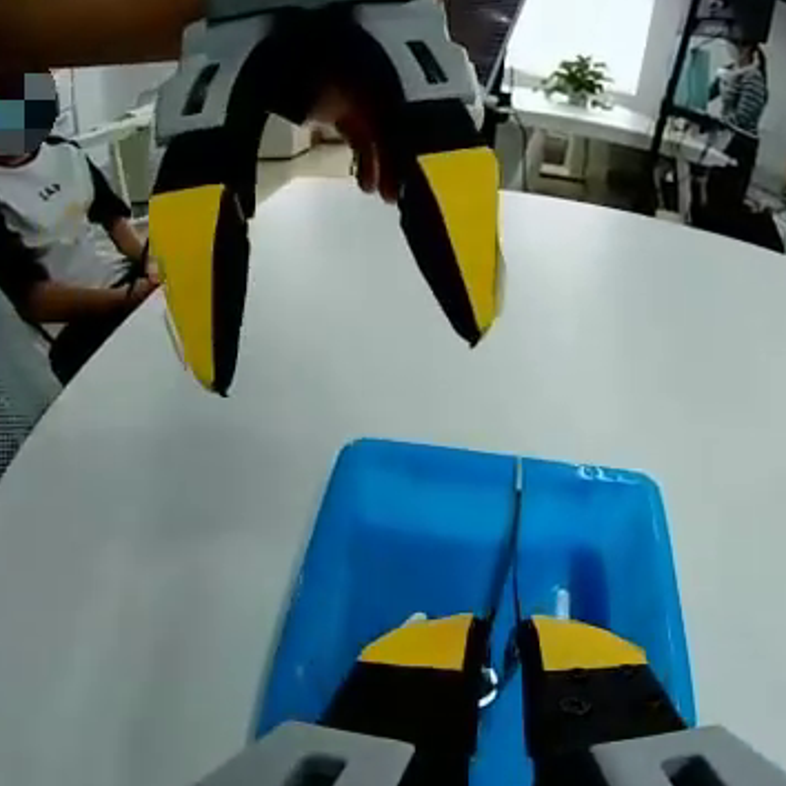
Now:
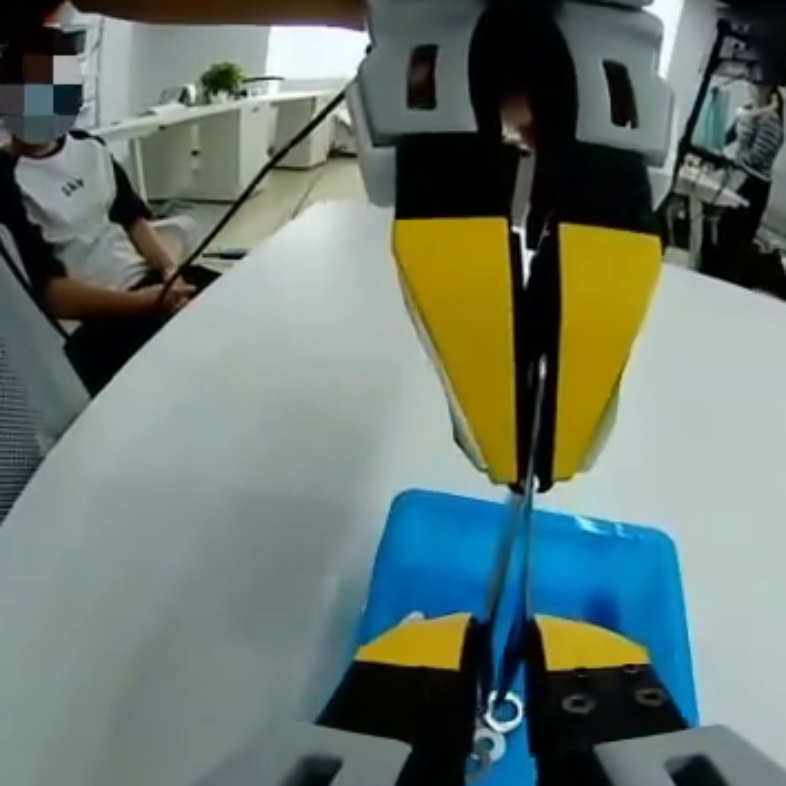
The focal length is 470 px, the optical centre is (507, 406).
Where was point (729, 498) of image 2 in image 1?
[724, 445]
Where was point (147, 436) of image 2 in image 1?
[116, 416]
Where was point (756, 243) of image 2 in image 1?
[746, 203]
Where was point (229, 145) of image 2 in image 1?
hidden
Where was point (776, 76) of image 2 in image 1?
[754, 35]
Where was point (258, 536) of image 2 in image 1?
[221, 505]
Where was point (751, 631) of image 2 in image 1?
[755, 586]
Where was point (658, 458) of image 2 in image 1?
[645, 405]
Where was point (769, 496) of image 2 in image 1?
[767, 442]
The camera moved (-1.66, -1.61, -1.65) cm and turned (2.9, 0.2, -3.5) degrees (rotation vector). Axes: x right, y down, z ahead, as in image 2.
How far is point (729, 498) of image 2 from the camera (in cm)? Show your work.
Match in image 1: (724, 445)
Lens distortion: too large to triangulate
Depth ~ 29.6 cm
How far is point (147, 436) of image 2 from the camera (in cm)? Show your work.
Match in image 1: (116, 416)
Lens distortion: too large to triangulate
Depth ~ 23.3 cm
